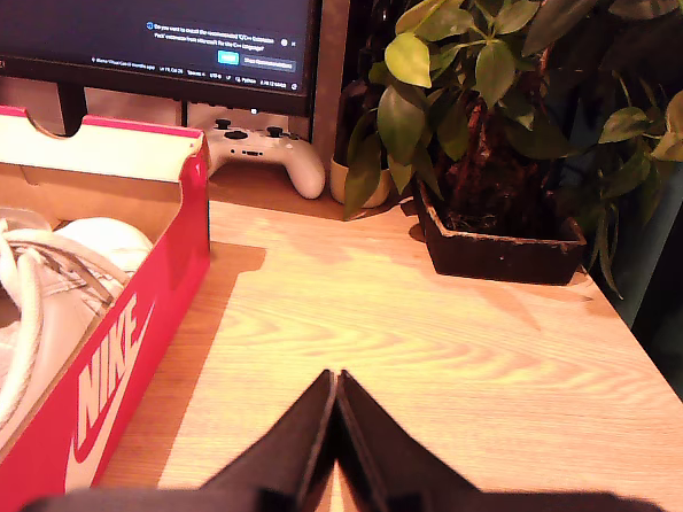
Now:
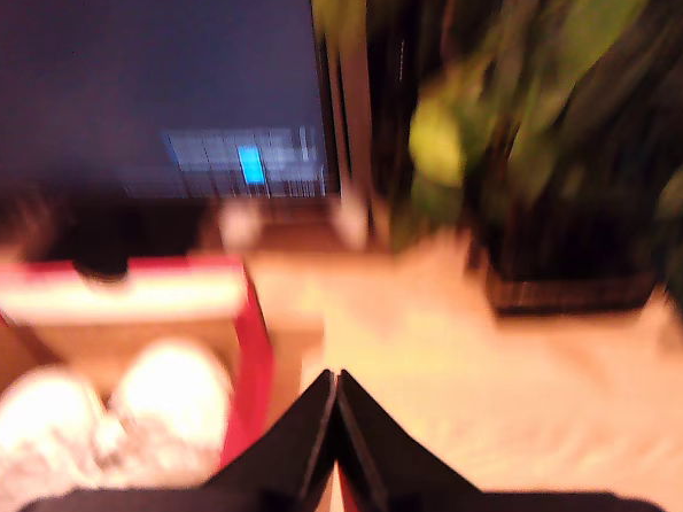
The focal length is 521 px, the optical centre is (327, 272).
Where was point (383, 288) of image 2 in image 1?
[331, 236]
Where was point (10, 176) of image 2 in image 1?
out of view
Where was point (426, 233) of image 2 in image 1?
[379, 205]
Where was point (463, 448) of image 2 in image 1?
[391, 353]
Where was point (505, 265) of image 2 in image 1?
[451, 223]
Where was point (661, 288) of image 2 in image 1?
[591, 266]
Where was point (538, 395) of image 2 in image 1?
[470, 326]
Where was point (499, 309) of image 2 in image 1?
[441, 261]
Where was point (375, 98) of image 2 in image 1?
[353, 53]
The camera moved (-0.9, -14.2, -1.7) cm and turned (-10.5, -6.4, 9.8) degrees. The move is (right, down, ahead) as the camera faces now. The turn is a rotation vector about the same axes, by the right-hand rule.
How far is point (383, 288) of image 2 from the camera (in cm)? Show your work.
In image 1: (331, 236)
Lens distortion: small
Without the rotation = (331, 236) rotated by (10.5, 6.4, -9.8) degrees = (376, 132)
Disparity in y = 132 - 288 = -156 px
Pixels from centre = 132 - 272 = -140 px
Depth = (focal length * move down - pixels from centre * move ahead) / disparity = (521 * (-14.2) - (-140) * (-1.7)) / (-156) = (-7398.2 - 238) / (-156) = -7636.2 / (-156) = 48.9 cm
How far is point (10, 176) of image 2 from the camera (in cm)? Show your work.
In image 1: out of view, so can't triangulate
Depth by eye ≈ 45.2 cm
